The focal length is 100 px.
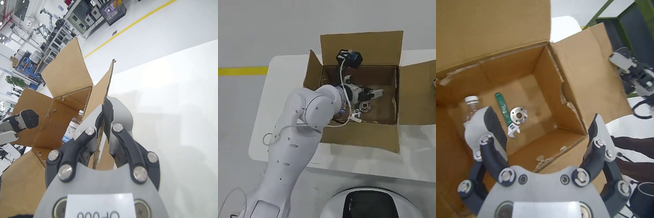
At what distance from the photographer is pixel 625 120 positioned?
4.557ft

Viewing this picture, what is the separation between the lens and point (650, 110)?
233 millimetres

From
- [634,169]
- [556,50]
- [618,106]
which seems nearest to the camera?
[556,50]

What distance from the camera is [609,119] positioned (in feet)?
0.81

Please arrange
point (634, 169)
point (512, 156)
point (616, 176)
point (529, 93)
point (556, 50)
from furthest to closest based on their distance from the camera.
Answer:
point (634, 169) → point (529, 93) → point (512, 156) → point (556, 50) → point (616, 176)

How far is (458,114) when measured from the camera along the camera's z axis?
10.80 inches

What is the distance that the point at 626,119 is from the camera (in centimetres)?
140.2

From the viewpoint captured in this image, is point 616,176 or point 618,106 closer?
point 616,176

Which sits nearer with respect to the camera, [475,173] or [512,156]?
[475,173]

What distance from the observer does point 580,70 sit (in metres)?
0.23

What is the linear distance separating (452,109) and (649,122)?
2.47 metres

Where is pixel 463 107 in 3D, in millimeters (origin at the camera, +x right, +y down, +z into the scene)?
(-241, -5, 280)

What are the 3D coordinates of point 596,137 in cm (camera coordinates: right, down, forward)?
(4.8, 2.6, 8.9)

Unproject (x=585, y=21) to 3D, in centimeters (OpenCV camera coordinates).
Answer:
(56.5, -123.5, 131.3)

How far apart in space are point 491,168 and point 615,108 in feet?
0.93

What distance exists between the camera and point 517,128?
317mm

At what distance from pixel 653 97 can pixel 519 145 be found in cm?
38.4

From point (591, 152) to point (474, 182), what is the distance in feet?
0.30

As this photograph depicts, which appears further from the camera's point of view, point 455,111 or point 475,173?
point 455,111

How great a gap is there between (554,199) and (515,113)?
28.5 centimetres

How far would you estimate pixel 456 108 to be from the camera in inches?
10.78

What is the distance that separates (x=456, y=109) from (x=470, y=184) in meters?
0.30

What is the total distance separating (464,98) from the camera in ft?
0.90
